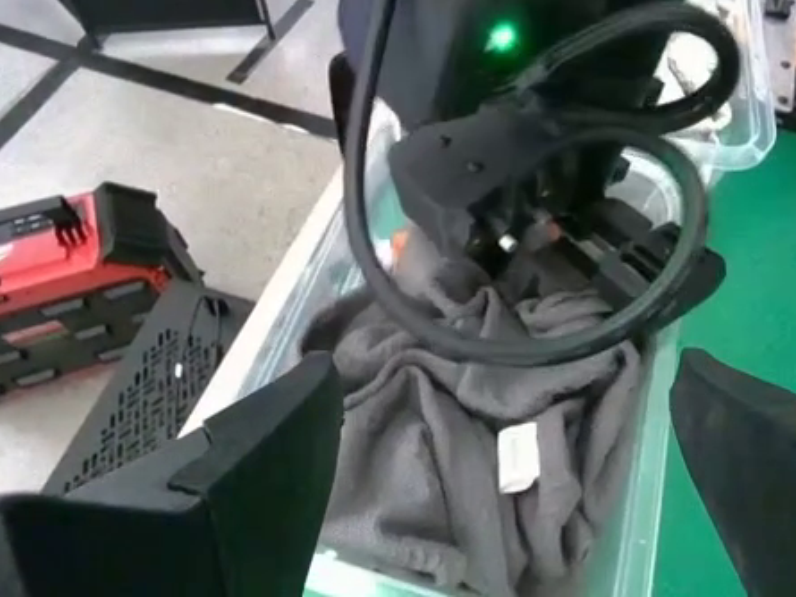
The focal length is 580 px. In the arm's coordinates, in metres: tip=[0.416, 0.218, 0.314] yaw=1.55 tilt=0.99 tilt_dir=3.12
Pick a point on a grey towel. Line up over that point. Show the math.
Grey towel: at (421, 519)
Where the gripper would land: (478, 560)
Error right in the image ≈ -0.024 m
Error up in the image ≈ 0.015 m
Image right, in the arm's axes = (cos(yaw), sin(yaw)) = (cos(1.55), sin(1.55)) = (0.021, 1.000)
Image up, in the arm's axes = (-sin(yaw), cos(yaw)) = (-1.000, 0.021)
Move = error right × image right + error up × image up = -0.024 × (0.021, 1.000) + 0.015 × (-1.000, 0.021) = (-0.016, -0.024) m
Target = tip + move = (0.416, 0.218) + (-0.016, -0.024) = (0.400, 0.194) m
Distance to move = √((-0.016)² + (-0.024)²) = 0.029 m
Lined up to begin with (within 0.02 m)? 0.029 ≥ 0.02, so no
